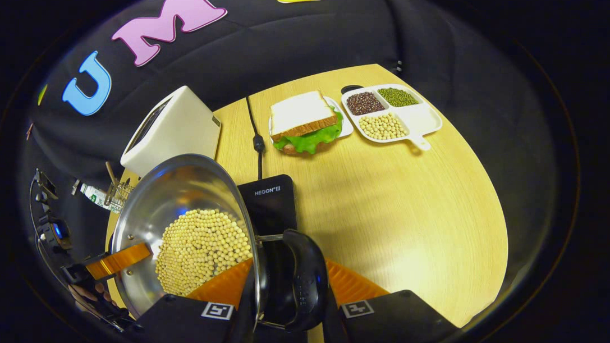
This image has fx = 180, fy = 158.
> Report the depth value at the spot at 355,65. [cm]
58.1
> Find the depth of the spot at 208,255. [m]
0.167
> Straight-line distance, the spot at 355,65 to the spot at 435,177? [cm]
61.1
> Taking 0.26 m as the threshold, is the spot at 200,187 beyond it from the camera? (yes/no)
no
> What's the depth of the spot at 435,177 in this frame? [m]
0.207
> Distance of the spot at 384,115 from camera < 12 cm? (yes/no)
no
